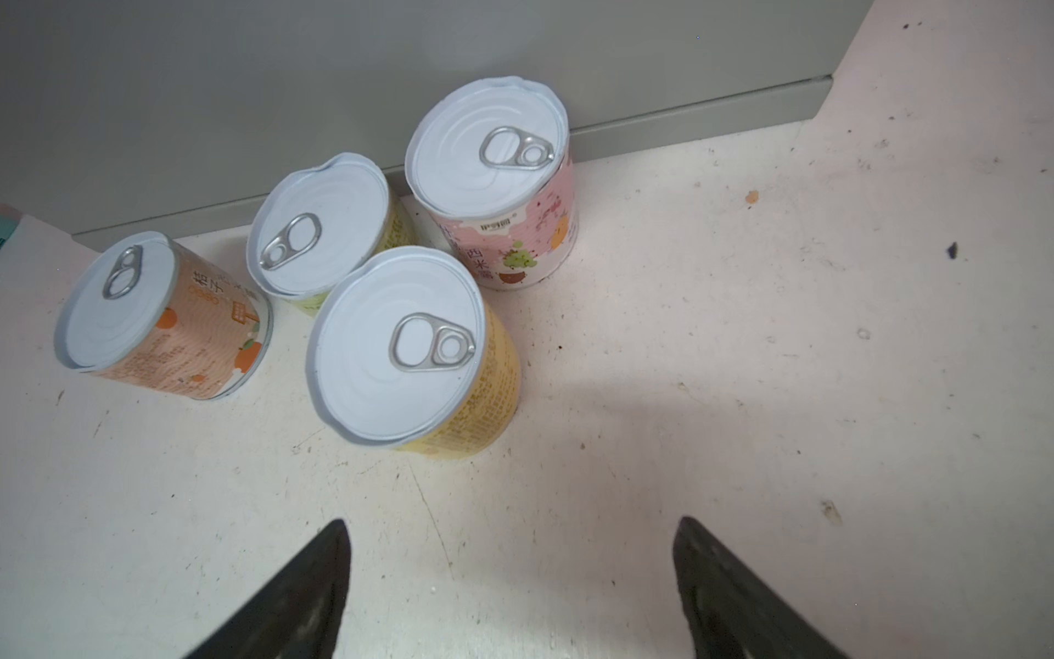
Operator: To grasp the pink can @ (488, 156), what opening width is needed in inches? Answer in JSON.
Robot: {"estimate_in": 2.8}
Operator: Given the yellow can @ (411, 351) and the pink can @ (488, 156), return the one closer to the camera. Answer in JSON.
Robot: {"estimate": "yellow can"}
